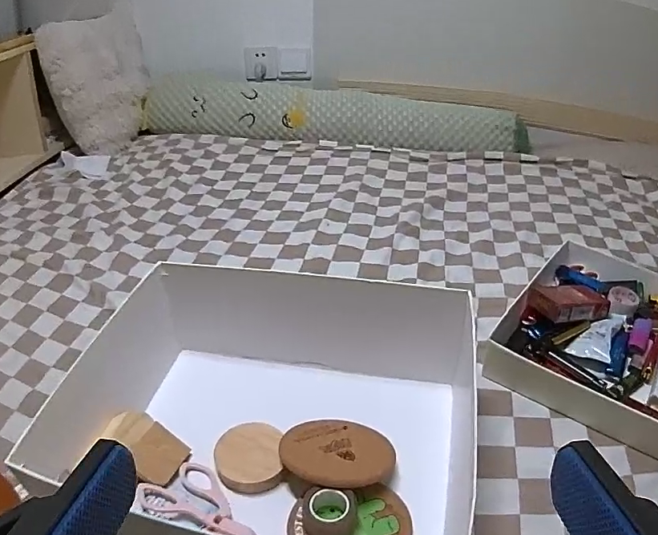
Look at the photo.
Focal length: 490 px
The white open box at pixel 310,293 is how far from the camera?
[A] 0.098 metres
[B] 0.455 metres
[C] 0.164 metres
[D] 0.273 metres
B

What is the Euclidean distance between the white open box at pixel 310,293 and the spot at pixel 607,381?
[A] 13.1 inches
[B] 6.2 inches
A

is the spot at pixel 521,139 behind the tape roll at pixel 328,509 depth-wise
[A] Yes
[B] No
A

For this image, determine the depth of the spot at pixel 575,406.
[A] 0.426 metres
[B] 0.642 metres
A

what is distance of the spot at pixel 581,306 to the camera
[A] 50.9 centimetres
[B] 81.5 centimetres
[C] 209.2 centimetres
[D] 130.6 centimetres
A

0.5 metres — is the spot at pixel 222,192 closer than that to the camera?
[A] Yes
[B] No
B

